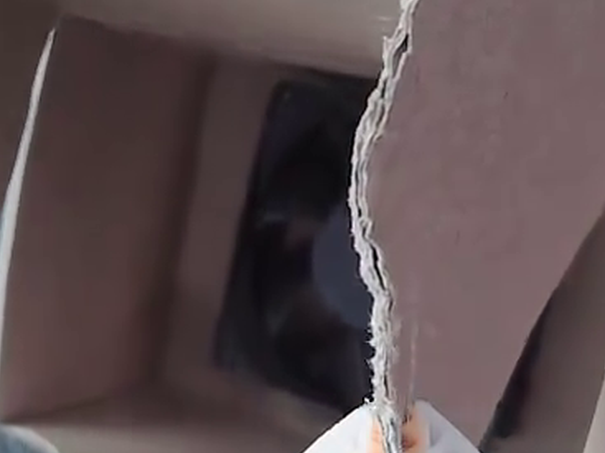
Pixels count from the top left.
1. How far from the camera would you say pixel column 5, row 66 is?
0.245 m.
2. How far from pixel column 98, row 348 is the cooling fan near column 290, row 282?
0.071 m
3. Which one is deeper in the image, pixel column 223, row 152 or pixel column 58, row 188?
I'd go with pixel column 223, row 152.
